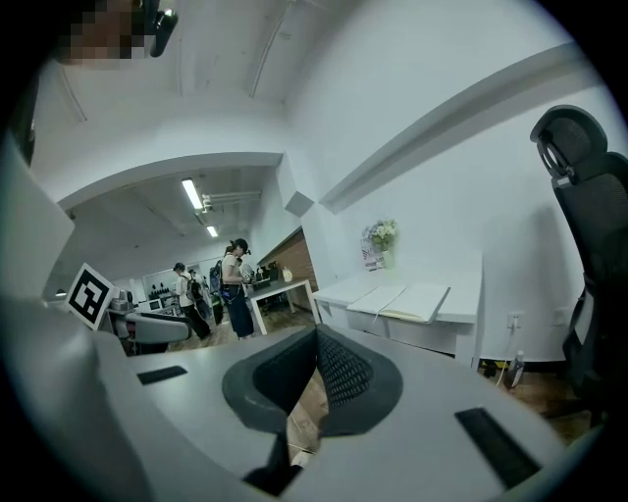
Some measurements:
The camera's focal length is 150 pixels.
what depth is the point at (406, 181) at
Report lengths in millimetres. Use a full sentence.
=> The point at (406, 181) has a depth from the camera of 797 millimetres.
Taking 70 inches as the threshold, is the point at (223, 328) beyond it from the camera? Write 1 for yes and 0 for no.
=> 1
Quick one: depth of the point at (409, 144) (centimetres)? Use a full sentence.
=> Measured from the camera, the point at (409, 144) is 69.9 centimetres away.
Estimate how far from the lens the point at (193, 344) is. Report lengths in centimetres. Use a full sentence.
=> The distance from the camera to the point at (193, 344) is 212.9 centimetres.
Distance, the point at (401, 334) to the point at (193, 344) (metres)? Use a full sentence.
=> In the real scene, the point at (401, 334) and the point at (193, 344) are separated by 3.536 metres, point to point.
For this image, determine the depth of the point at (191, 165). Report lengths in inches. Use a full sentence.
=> Relative to the camera, the point at (191, 165) sits at a depth of 43.4 inches.
